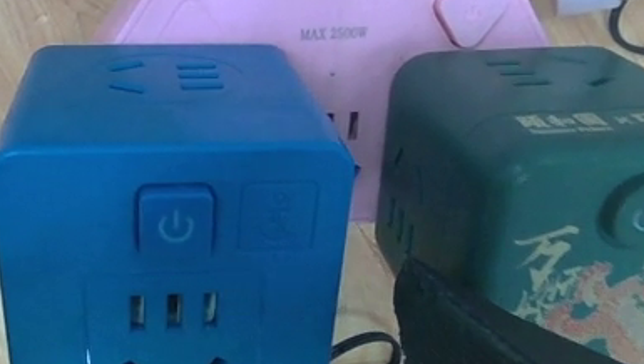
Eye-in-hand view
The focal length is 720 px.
Q: The spot at [499, 112] to the spot at [325, 286], how far? In cm, please. Just the number.
A: 4.7
Q: Is the spot at [561, 102] or is the spot at [355, 289] the farther one from the camera?
A: spot at [355, 289]
Q: Find the distance between the spot at [316, 288] and the camera. In cm, please. Just the number.
A: 12.7
Q: What's the z-distance of the spot at [499, 112] from the camera? In cm, please. Just the number.
A: 14.1
Q: how far is it the spot at [561, 102] to the spot at [316, 288]
In cm, please. Just the number.
A: 6.0
